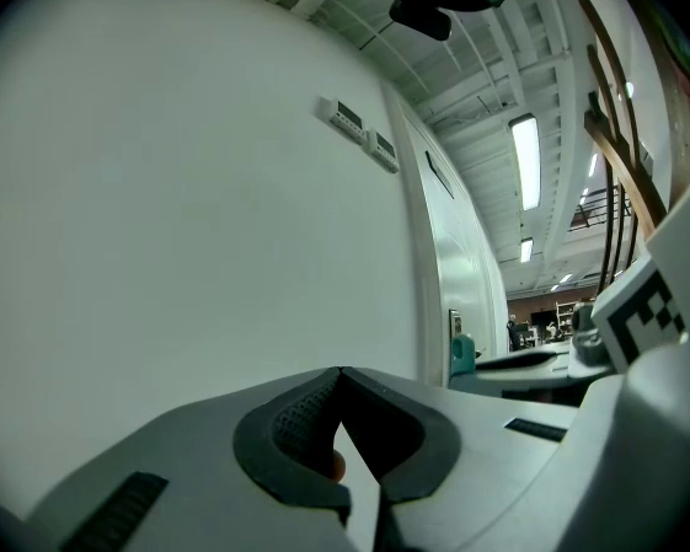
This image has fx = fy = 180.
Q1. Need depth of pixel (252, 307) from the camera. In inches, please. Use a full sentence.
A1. The camera is separated from pixel (252, 307) by 5.8 inches.

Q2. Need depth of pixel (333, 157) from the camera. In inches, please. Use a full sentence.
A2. The camera is separated from pixel (333, 157) by 10.4 inches.

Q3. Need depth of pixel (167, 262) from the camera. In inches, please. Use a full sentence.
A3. The camera is separated from pixel (167, 262) by 4.2 inches.

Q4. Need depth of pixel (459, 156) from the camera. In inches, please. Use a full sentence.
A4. The camera is separated from pixel (459, 156) by 62.0 inches.

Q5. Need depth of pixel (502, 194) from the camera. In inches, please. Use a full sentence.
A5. The camera is separated from pixel (502, 194) by 77.5 inches.

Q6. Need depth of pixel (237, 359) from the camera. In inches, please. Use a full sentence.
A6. The camera is separated from pixel (237, 359) by 5.1 inches.

